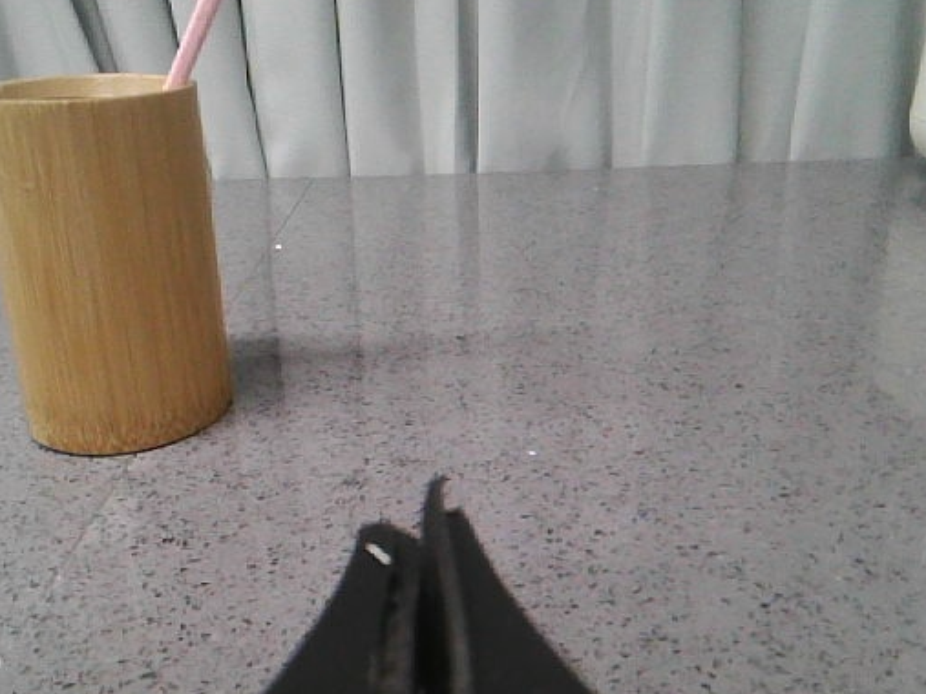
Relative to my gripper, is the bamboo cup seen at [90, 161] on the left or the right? left
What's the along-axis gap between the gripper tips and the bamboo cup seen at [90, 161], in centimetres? 20.1
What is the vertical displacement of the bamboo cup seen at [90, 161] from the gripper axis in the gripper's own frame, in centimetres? up: 2.2
